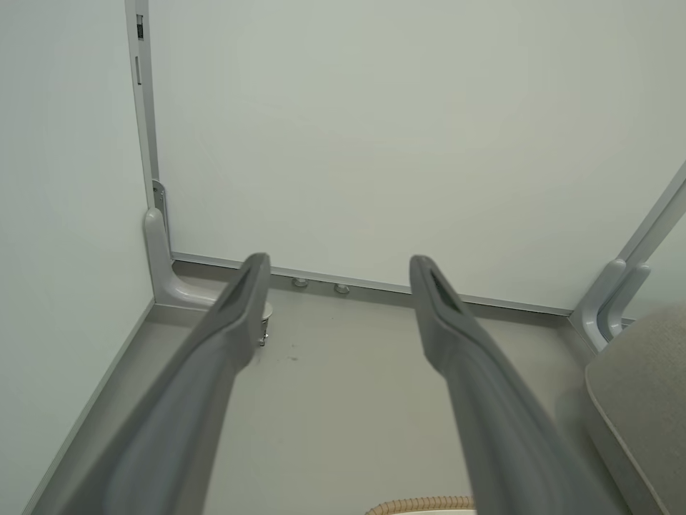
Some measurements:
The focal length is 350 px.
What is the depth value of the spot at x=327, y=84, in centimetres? Depth: 53.2 centimetres.
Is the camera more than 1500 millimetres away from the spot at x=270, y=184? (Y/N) N
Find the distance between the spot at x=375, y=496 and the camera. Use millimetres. The spot at x=375, y=496 sits about 503 millimetres away.
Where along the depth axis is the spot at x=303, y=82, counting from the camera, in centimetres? The camera is 52.9 centimetres from the spot at x=303, y=82.
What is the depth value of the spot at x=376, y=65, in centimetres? 52.0 centimetres.
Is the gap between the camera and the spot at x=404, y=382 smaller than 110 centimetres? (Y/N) Y
